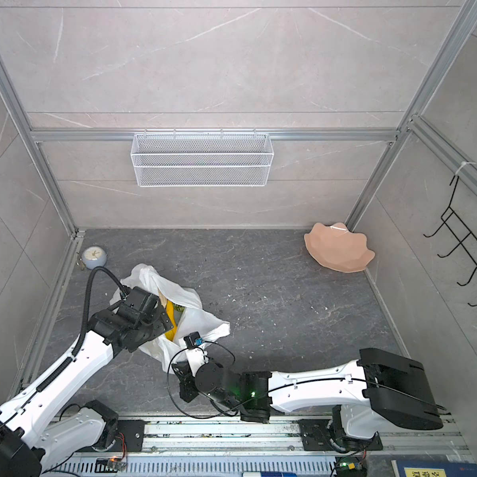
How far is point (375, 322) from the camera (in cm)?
96.3
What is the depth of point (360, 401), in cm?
45.2
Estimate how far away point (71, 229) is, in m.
1.24
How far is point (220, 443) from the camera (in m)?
0.74
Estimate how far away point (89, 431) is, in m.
0.60
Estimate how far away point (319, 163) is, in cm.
103.2
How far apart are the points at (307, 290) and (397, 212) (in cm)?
39.6
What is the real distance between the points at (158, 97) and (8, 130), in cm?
45.4
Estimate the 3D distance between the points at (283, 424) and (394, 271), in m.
0.64
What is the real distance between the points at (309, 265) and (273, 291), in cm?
19.1
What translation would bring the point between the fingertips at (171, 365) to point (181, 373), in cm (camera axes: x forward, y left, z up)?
-2.2, -2.5, -1.2
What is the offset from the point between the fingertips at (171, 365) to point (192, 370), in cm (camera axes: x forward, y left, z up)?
-7.6, -5.4, 1.8
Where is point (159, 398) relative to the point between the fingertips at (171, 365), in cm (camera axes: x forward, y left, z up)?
6.7, 3.9, -12.0
